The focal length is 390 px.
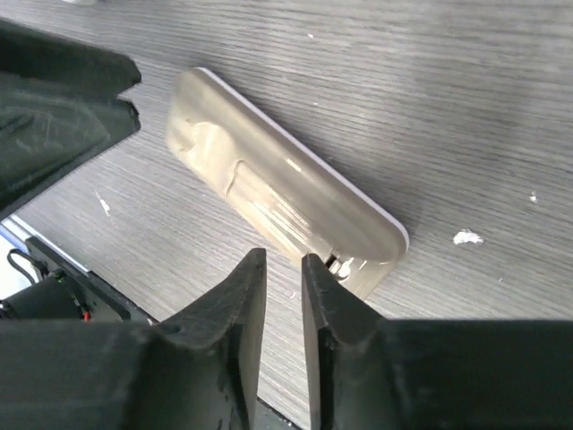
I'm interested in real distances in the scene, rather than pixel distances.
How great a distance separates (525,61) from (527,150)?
0.027m

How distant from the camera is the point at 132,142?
0.258 metres

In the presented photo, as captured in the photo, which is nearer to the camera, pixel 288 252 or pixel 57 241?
pixel 288 252

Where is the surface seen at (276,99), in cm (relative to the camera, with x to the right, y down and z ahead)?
(-0.5, -5.1, 17.3)

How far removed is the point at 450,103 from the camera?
5.09 inches

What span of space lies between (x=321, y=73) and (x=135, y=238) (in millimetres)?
220

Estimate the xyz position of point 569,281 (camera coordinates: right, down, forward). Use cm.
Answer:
(9.6, 2.2, 12.8)

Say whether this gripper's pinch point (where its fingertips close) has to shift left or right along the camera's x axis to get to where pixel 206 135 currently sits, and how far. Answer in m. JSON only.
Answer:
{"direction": "left", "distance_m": 0.035}

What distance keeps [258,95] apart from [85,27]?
0.462ft

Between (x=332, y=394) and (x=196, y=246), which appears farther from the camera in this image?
(x=196, y=246)

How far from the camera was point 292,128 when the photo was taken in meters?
0.173

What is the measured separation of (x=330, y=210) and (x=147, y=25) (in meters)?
0.144

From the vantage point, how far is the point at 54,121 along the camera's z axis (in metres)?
0.142

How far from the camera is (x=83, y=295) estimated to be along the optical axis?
409 mm

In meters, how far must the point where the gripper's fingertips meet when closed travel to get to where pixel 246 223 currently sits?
0.073

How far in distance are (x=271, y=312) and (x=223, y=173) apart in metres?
0.100

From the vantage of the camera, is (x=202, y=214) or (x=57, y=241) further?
(x=57, y=241)

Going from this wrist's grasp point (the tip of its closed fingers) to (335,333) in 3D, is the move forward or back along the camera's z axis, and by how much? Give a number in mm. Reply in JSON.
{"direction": "back", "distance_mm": 78}

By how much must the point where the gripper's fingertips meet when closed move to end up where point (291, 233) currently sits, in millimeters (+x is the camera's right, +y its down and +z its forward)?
(4, -10, 16)

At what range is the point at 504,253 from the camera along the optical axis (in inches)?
5.42

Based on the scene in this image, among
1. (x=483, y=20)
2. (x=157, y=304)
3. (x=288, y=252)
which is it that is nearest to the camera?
(x=483, y=20)

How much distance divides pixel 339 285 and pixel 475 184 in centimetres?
6.7

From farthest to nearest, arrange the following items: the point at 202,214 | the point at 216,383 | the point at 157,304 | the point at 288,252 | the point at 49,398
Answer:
the point at 157,304 > the point at 202,214 > the point at 288,252 > the point at 216,383 > the point at 49,398

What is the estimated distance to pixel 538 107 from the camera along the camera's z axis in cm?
11.5

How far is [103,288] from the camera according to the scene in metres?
0.395

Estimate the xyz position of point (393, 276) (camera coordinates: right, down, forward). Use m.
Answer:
(0.048, 0.027, 0.171)

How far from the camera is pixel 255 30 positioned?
0.165 meters
